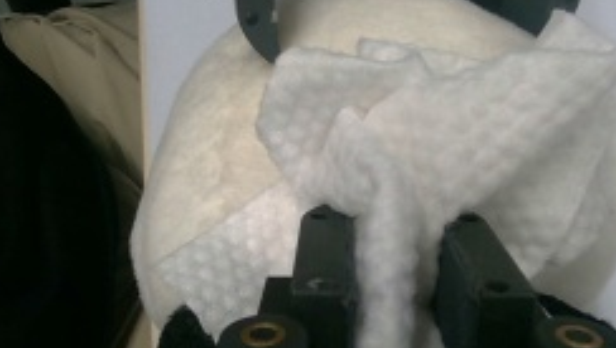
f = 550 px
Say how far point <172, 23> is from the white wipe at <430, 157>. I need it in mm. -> 201 millimetres.
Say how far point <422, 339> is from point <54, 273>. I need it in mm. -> 247 millimetres.
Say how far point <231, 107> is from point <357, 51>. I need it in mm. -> 39 millimetres.
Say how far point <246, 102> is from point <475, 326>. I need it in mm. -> 85 millimetres.
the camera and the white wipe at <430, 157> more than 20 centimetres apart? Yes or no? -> No.
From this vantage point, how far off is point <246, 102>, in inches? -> 5.5 inches.
